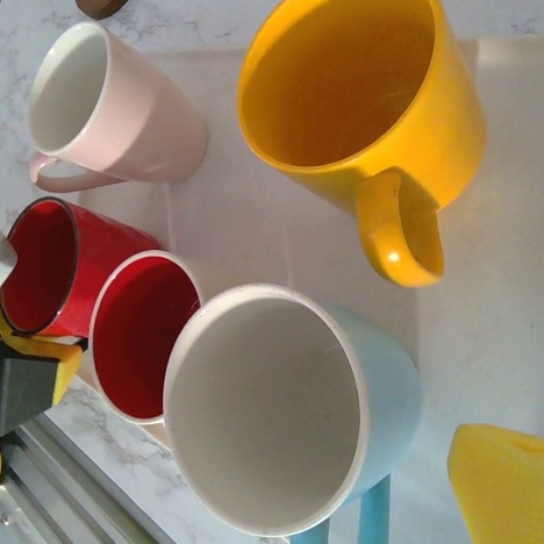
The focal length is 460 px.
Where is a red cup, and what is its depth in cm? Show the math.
Pixel: (43, 293)
Edge pixels: (47, 335), (95, 213)
Apparent span = √((95 − 47)² + (335 − 213)²) = 131 px
Real span ≈ 7.9 cm
Depth = focal length × real span / apparent span = 460 × 7.9 / 131 = 27.7 cm
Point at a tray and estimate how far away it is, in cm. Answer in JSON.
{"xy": [495, 337], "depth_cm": 20.4}
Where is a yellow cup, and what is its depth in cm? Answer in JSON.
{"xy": [358, 101], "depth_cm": 24.4}
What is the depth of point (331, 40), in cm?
20.2
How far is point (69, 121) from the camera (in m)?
0.302
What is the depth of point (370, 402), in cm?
13.5
